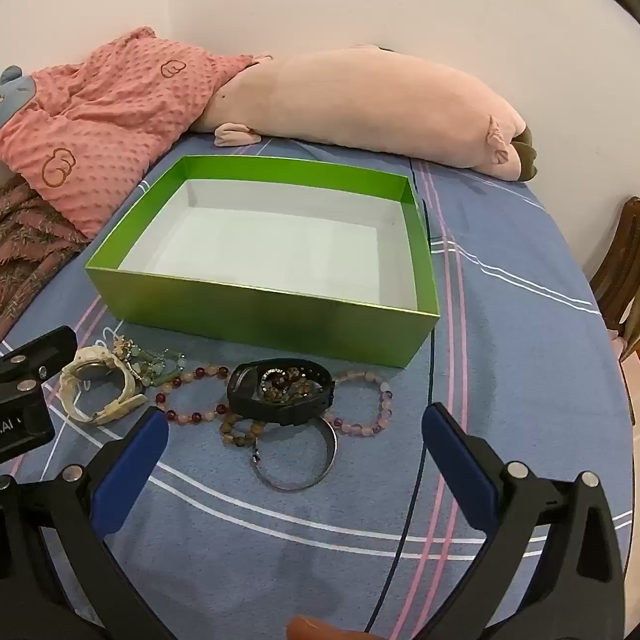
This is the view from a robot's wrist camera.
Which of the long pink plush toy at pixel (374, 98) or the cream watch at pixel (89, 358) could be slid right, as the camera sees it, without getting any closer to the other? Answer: the long pink plush toy
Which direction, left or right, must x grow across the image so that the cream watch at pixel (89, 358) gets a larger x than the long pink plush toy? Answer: left
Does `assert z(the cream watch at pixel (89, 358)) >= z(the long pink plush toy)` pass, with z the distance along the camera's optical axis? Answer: no
